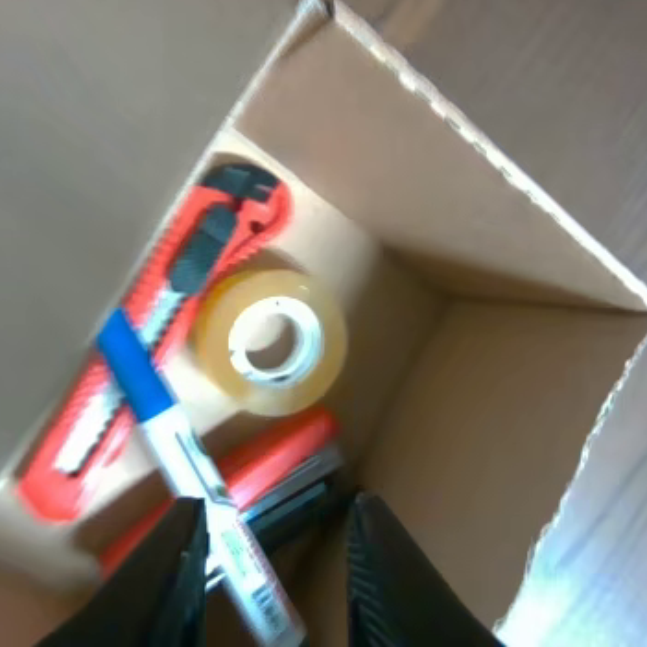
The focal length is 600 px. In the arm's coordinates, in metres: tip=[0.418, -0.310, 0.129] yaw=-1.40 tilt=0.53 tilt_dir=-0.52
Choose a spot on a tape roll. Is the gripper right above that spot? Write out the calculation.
Tape roll: at (271, 303)
Spot straight below the gripper: (149, 400)
Gap right in the picture ≈ 0.047 m
Gap up in the picture ≈ 0.031 m
Picture right, in the arm's axes = (cos(yaw), sin(yaw)) = (cos(-1.40), sin(-1.40)) = (0.170, -0.985)
Picture up, in the arm's axes = (-sin(yaw), cos(yaw)) = (0.985, 0.170)
Move = gap right × picture right + gap up × picture up = 0.047 × (0.170, -0.985) + 0.031 × (0.985, 0.170) = (0.039, -0.041) m
New position = tip + move = (0.418, -0.310) + (0.039, -0.041) = (0.457, -0.351) m
Distance to move = √(0.039² + (-0.041)²) = 0.057 m
Lined up (within 0.02 m)? 0.057 ≥ 0.02, so no
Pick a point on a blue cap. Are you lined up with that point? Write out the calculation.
Blue cap: at (120, 343)
Spot straight below the gripper: (149, 400)
Gap right in the picture ≈ -0.008 m
Gap up in the picture ≈ 0.018 m
Picture right, in the arm's axes = (cos(yaw), sin(yaw)) = (cos(-1.40), sin(-1.40)) = (0.170, -0.985)
Picture up, in the arm's axes = (-sin(yaw), cos(yaw)) = (0.985, 0.170)
Move = gap right × picture right + gap up × picture up = -0.008 × (0.170, -0.985) + 0.018 × (0.985, 0.170) = (0.016, 0.011) m
New position = tip + move = (0.418, -0.310) + (0.016, 0.011) = (0.434, -0.299) m
Distance to move = √(0.016² + 0.011²) = 0.019 m
Lined up (within 0.02 m)? 0.019 < 0.02, so yes
